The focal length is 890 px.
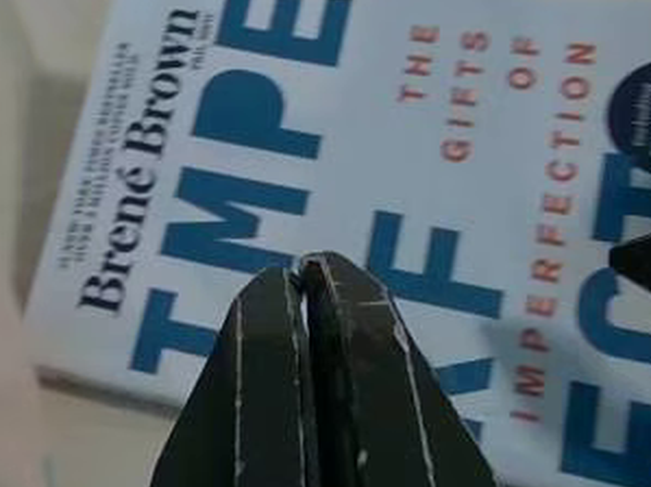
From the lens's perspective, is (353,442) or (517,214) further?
(517,214)

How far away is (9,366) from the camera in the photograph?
8.02 inches

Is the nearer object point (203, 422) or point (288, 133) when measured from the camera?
point (203, 422)

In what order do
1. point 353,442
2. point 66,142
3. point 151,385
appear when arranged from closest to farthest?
1. point 353,442
2. point 151,385
3. point 66,142

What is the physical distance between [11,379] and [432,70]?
5.84 inches

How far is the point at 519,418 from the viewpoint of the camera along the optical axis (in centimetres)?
24.0

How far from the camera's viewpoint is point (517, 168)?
256 mm

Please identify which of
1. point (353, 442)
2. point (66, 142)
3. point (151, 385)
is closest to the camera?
point (353, 442)

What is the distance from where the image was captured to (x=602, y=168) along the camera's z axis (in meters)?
0.257

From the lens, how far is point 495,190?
0.255 m

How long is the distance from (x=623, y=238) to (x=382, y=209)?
0.219 ft

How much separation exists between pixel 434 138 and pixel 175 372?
100 millimetres

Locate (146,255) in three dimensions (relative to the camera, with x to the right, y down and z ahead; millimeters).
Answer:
(-52, 4, 253)

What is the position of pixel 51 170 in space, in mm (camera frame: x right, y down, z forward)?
(-90, -24, 280)

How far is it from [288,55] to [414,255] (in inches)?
2.88

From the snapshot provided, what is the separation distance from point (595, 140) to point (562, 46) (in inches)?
1.21

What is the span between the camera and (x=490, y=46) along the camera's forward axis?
0.877ft

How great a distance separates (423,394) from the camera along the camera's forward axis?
0.080 m

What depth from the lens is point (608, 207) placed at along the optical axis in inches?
10.05

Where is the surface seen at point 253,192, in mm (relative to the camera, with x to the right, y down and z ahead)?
(-21, -15, 257)

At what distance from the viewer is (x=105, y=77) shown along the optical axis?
275 millimetres

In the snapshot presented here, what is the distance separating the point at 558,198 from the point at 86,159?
140mm

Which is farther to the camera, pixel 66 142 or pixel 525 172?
pixel 66 142
